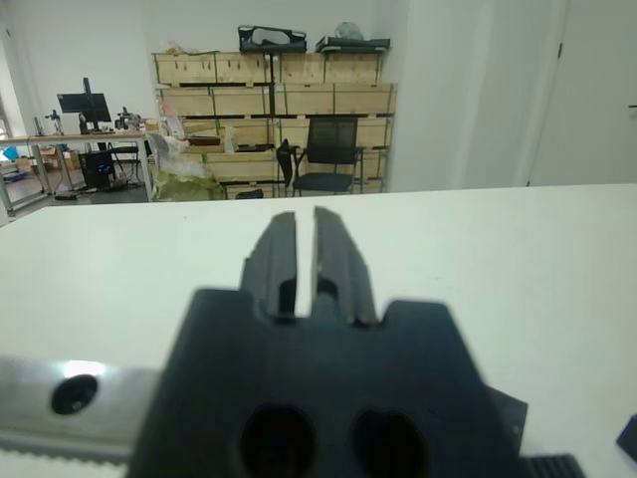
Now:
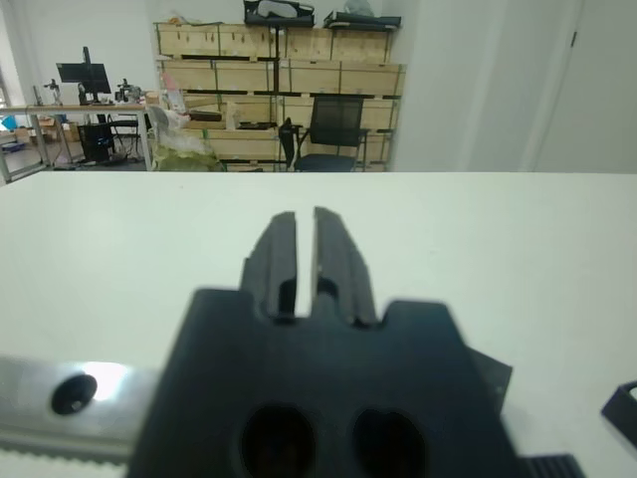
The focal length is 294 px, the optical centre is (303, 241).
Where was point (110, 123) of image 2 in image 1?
[111, 151]
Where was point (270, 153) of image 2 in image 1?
[268, 174]
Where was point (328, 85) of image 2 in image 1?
[323, 106]
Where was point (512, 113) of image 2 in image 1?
[504, 125]
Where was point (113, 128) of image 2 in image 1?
[114, 155]
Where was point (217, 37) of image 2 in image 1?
[214, 65]
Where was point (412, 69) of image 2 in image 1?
[403, 87]
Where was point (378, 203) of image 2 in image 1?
[379, 226]
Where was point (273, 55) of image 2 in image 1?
[268, 80]
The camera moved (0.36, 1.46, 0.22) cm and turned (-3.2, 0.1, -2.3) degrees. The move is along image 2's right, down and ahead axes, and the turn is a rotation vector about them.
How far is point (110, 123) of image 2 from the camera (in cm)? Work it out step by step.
In image 1: (111, 151)
Lens distortion: small
Without the rotation = (111, 151) rotated by (3.2, -0.1, 2.3) degrees = (111, 125)
Parallax in y = 125 - 123 = 2 px, too small to triangulate
Estimated depth ≈ 349.5 cm
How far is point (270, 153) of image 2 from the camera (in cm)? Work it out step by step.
In image 1: (268, 174)
Lens distortion: small
Without the rotation = (268, 174) rotated by (3.2, -0.1, 2.3) degrees = (270, 155)
Parallax in y = 155 - 153 = 2 px, too small to triangulate
Estimated depth ≈ 256.1 cm
